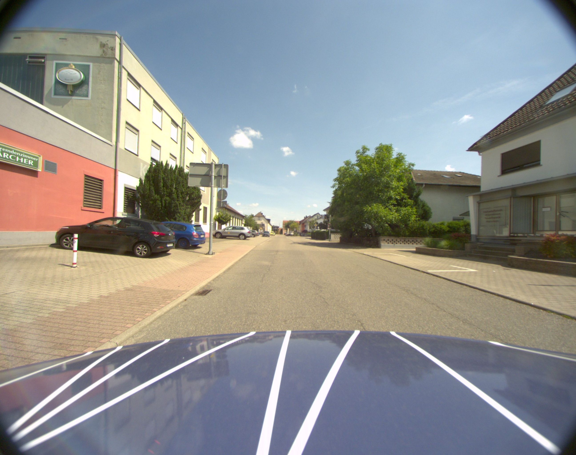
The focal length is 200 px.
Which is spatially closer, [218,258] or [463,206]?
[218,258]

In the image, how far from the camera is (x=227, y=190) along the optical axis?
10.6 meters

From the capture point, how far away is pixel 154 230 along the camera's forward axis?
27.0 feet

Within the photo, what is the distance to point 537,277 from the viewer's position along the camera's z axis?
21.5ft

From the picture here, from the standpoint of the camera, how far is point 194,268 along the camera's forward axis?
25.7ft

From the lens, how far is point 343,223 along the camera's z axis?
69.5ft

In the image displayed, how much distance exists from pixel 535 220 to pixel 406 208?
27.4 feet

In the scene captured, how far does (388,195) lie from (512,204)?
25.5ft

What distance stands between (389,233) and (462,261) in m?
7.34

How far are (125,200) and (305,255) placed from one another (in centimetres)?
1131

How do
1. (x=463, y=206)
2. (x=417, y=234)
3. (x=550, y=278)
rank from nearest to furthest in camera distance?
(x=550, y=278), (x=417, y=234), (x=463, y=206)

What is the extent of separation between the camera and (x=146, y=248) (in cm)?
774

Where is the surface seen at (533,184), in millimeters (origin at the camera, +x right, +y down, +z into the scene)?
(12263, -2272, 10162)

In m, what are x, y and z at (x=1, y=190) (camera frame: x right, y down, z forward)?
(-9.47, -1.29, 6.67)

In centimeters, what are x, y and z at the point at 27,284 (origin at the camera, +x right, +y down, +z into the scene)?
(-591, 123, 457)

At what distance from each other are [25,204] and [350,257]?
560 inches

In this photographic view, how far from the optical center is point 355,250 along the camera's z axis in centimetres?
1641

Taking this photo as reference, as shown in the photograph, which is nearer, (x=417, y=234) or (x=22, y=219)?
(x=22, y=219)

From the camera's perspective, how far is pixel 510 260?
7.79 m

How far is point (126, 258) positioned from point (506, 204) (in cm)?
1960

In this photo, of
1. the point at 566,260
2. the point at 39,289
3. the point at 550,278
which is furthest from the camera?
the point at 566,260

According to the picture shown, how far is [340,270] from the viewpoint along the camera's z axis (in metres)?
7.99

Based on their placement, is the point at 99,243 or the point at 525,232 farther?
the point at 525,232
